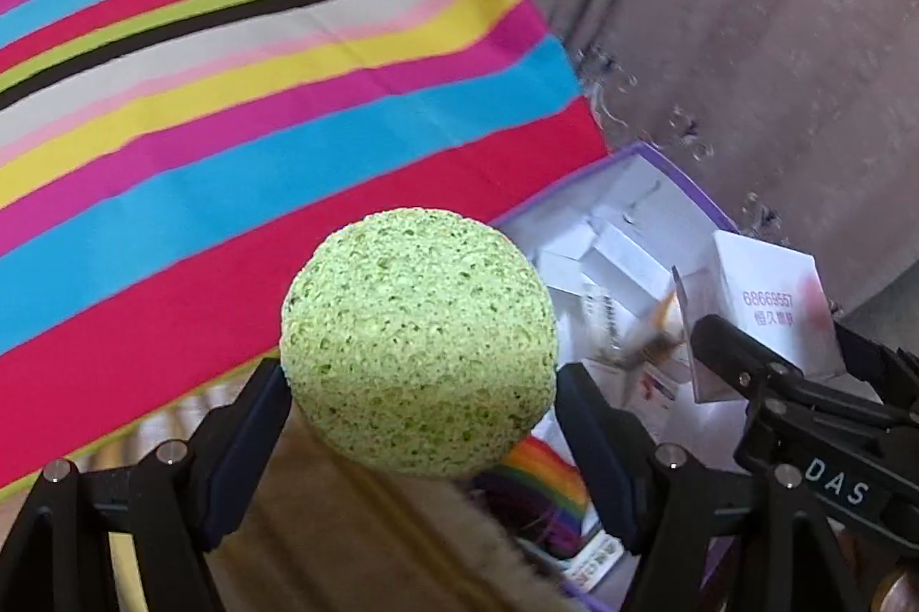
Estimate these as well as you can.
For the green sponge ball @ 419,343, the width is 7.3 cm.
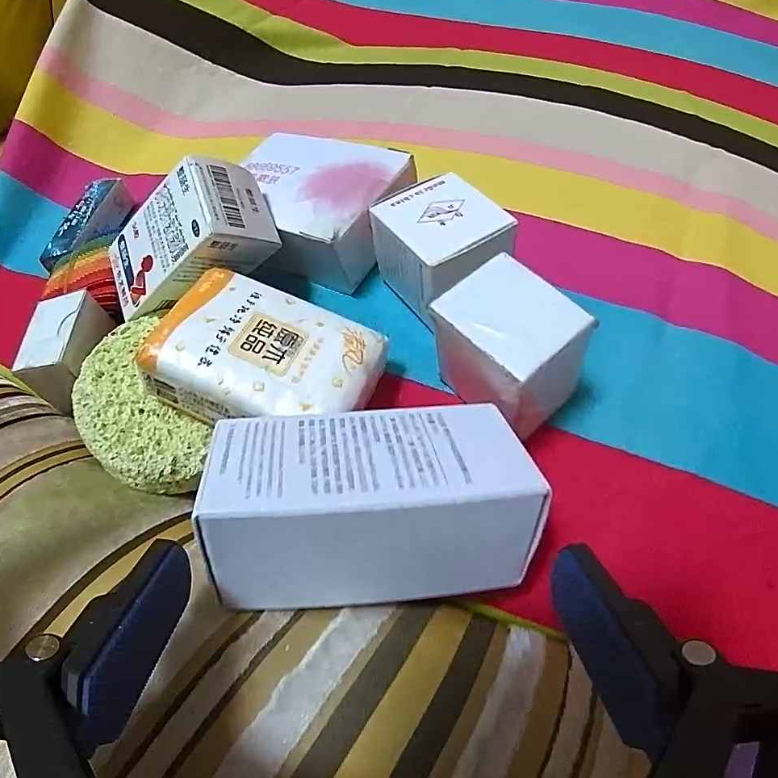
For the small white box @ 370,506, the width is 4.9 cm.
